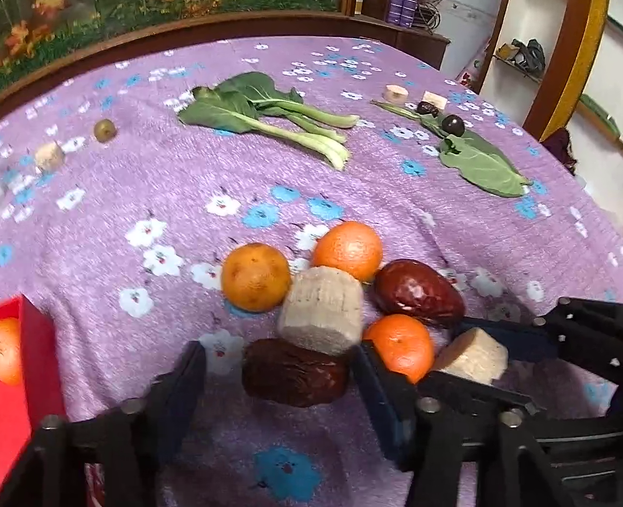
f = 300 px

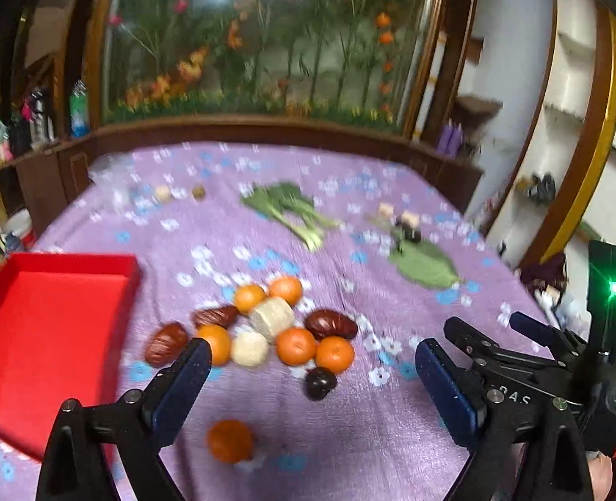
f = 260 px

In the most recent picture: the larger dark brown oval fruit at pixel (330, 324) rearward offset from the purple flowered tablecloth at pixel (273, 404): 48 millimeters.
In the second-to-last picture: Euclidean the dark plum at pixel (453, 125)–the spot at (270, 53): 318 millimeters.
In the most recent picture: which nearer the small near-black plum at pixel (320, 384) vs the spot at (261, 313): The small near-black plum at pixel (320, 384).
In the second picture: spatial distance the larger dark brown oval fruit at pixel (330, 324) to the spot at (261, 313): 63 millimeters.
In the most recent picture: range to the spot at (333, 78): 1192 millimeters.
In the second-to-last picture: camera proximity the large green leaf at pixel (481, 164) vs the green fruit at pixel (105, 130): The green fruit.
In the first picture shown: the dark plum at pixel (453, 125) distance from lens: 279 millimeters.
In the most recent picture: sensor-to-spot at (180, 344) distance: 188 millimeters.
